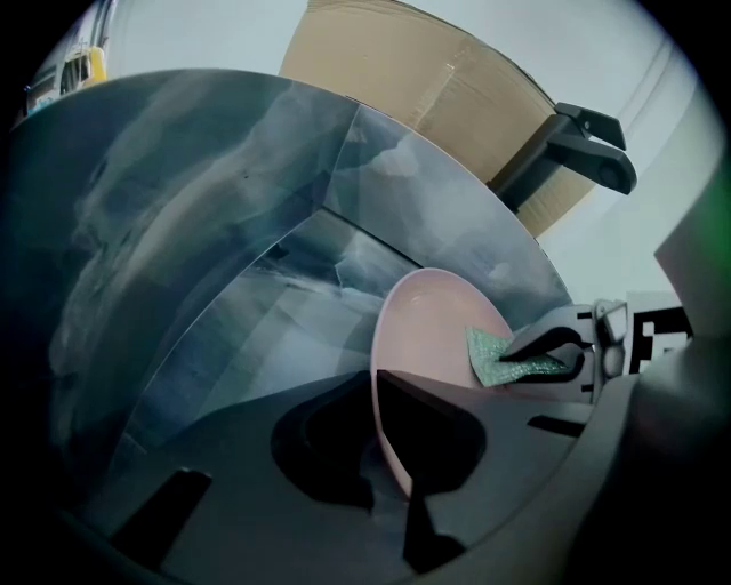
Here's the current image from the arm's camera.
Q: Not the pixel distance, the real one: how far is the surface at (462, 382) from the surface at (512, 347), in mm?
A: The 3D distance between the surface at (462, 382) and the surface at (512, 347) comes to 77mm.
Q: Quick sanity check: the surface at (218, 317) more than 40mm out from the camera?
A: Yes.
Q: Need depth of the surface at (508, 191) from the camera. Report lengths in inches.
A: The surface at (508, 191) lies at roughly 6.4in from the camera.
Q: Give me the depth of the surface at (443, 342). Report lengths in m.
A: The distance from the camera to the surface at (443, 342) is 0.159m.
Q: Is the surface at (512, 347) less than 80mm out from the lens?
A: No.
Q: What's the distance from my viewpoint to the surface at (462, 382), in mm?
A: Measured from the camera, the surface at (462, 382) is 149mm away.
